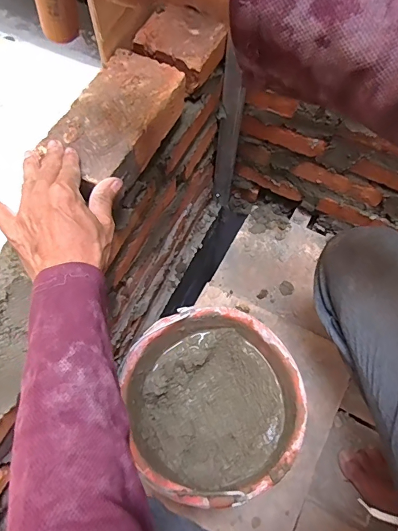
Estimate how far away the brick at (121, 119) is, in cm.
45.1
